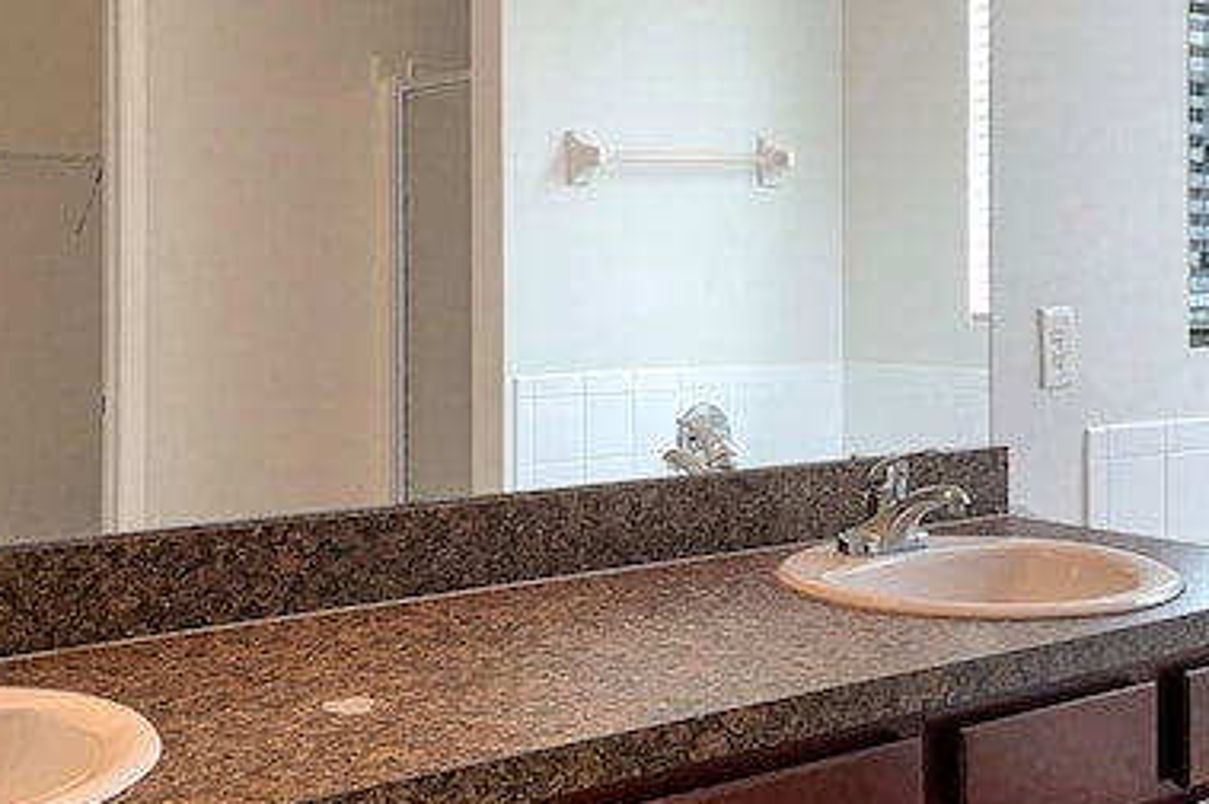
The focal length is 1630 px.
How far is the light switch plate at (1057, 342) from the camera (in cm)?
258.0
